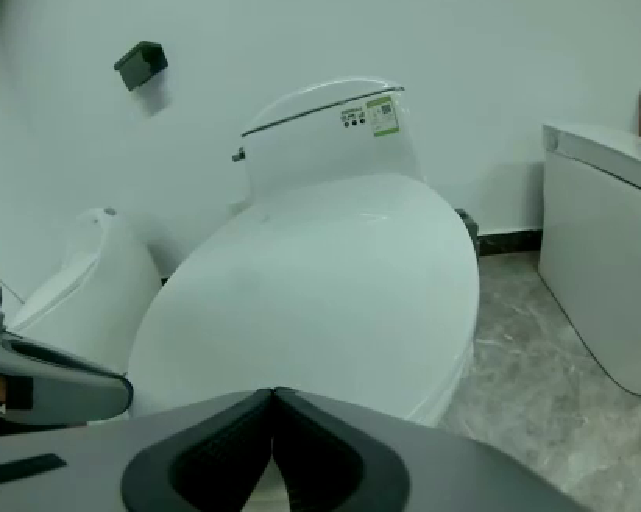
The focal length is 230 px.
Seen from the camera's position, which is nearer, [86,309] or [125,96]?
[86,309]

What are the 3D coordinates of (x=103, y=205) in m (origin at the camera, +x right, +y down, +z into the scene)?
(-1.207, -0.309, 0.976)

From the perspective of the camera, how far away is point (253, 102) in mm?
705

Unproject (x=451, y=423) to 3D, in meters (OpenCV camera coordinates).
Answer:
(0.302, 0.357, 0.429)

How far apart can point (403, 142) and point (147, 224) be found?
1192 millimetres

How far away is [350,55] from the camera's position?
61.0 cm

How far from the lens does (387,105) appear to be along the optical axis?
1.334 feet

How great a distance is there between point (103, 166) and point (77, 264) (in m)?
0.560

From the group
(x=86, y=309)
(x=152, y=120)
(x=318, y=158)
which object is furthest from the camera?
(x=152, y=120)

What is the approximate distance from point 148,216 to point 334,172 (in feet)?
3.325

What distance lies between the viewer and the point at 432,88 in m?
0.633

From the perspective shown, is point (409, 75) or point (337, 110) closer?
point (337, 110)

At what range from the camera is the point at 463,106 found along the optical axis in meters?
0.646

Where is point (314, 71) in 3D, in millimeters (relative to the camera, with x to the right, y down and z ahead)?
(1, -583, 644)

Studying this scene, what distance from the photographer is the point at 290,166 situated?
0.497 m

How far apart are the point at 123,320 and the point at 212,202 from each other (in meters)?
0.605

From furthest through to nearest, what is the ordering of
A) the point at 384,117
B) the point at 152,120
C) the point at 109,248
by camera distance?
the point at 152,120
the point at 109,248
the point at 384,117

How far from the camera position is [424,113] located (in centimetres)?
67.5

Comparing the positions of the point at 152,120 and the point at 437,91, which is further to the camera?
the point at 152,120

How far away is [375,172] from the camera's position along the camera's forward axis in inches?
18.36

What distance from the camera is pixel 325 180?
49.6 cm

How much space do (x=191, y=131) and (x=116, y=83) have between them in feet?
1.531

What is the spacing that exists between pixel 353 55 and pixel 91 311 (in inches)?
47.34
